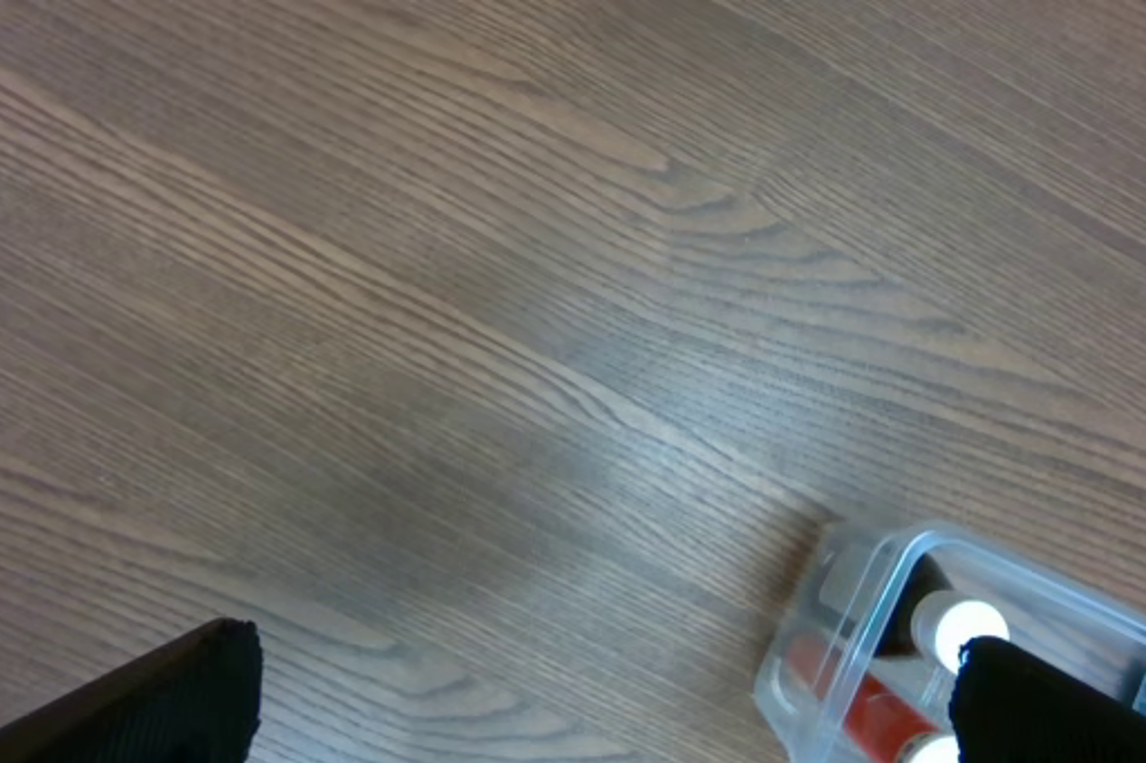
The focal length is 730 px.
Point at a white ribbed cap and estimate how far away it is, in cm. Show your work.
Location: (952, 618)
Edge pixels: (919, 648), (988, 603)
Size in the image = √((988 − 919)² + (648 − 603)²) = 82 px
True size ≈ 3.1 cm
Depth = focal length × true size / size in the image = 730 × 3.1 / 82 = 27.6 cm
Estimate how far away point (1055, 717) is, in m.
0.075
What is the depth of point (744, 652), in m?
0.381
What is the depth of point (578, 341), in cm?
37.4
